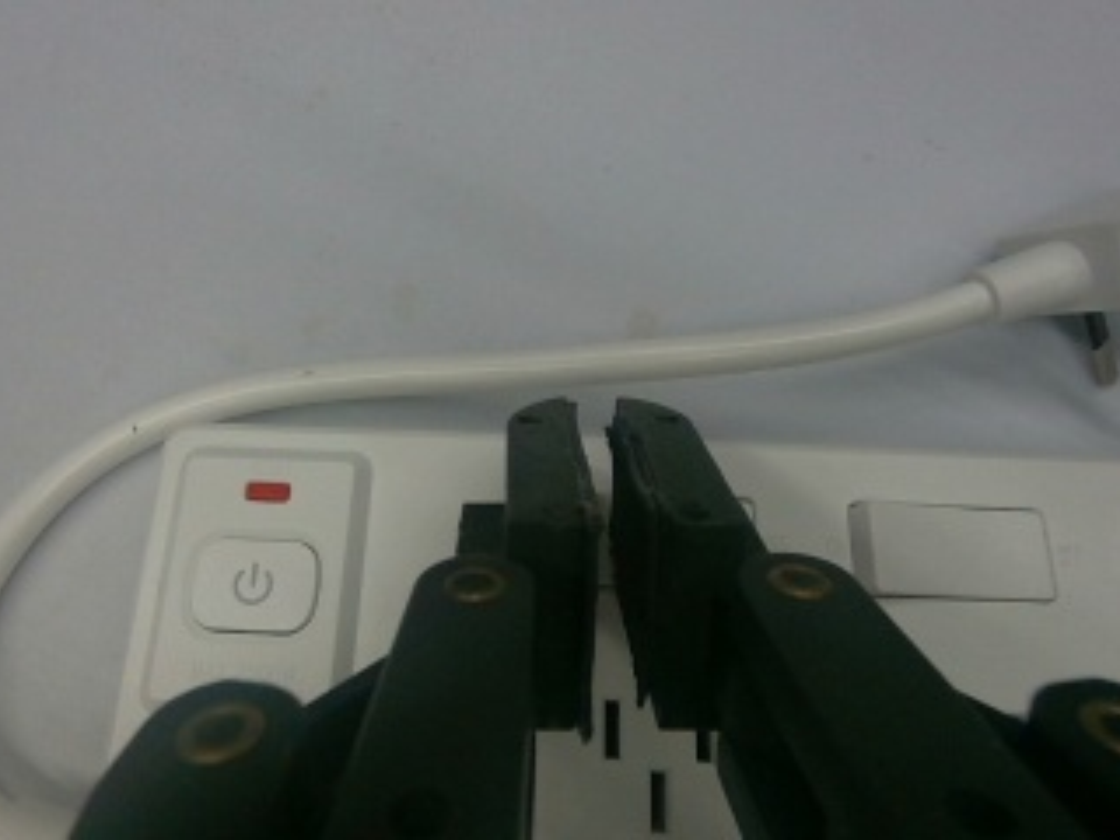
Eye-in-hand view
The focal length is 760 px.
If this photo were rotated 90 degrees clockwise, would the strip be below or above the switch?
=> below
Which of the two gets the larger horizontal pixel coordinate, the switch or the strip?
=> the strip
